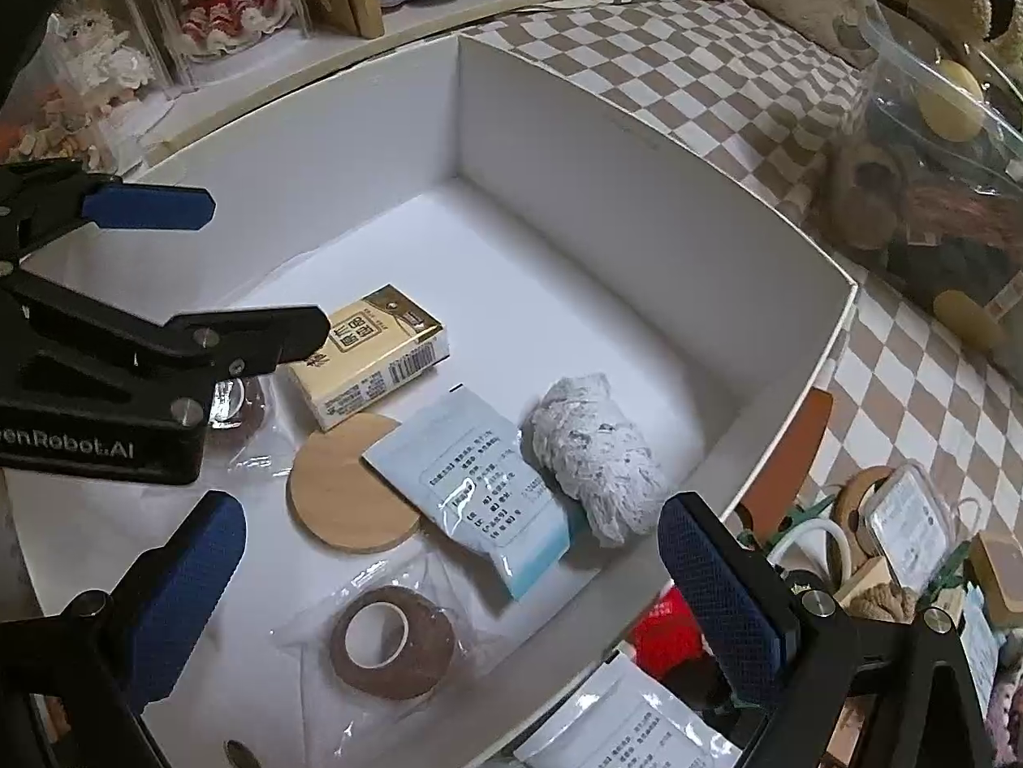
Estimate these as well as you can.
1. Image-space vertical direction needed to move the box at (384, 339) onto the round wooden lid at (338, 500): up or down?
Down
2. Given a maximum jaw aperture of 11 cm, is the box at (384, 339) too wide to be grasped between the jaws?
No
3. Give the horizontal direction the round wooden lid has to move in to be centred in the image.
Right
